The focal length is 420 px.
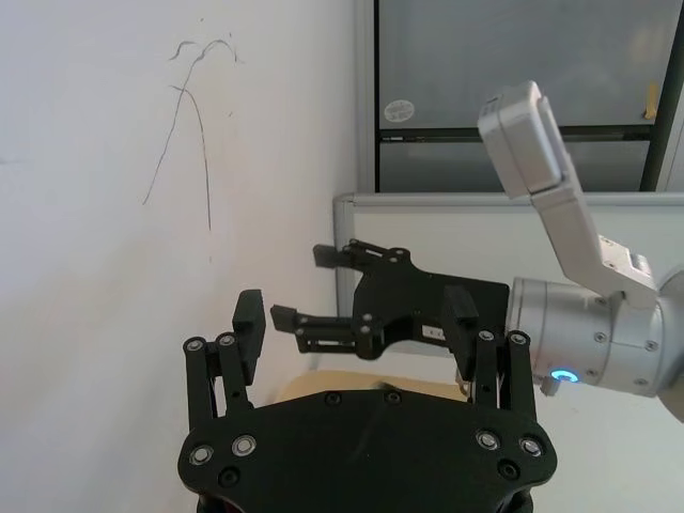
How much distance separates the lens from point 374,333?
0.796ft

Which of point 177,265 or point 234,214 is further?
point 234,214

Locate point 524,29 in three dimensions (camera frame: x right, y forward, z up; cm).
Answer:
(45.3, 102.9, 56.5)

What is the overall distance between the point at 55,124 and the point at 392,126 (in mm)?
1019

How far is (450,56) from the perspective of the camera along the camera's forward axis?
106.2 cm

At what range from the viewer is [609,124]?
42.73 inches

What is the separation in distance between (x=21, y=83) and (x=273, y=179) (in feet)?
1.016

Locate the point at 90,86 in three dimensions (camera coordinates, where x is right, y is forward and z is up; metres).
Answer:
(-0.121, 0.201, 0.083)

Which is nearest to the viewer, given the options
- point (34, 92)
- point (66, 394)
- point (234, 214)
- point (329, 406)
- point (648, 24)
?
point (329, 406)

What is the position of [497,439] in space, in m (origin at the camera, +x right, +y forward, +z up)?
(0.041, 0.110, -0.048)

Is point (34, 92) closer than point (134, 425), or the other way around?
point (34, 92)

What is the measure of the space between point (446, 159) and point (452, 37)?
0.301 meters

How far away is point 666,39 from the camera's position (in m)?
1.009

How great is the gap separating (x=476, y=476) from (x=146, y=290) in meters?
0.228

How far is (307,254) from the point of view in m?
0.637

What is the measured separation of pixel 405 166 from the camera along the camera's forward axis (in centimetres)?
115.6

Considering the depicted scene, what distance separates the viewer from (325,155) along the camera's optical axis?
721mm

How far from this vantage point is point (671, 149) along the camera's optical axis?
40.12 inches

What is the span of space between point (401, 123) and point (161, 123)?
3.096ft

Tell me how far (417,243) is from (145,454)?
2.049 feet

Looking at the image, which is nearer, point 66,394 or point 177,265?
point 66,394

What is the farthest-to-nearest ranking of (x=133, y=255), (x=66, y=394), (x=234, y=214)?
(x=234, y=214), (x=133, y=255), (x=66, y=394)

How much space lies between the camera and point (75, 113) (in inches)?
7.62
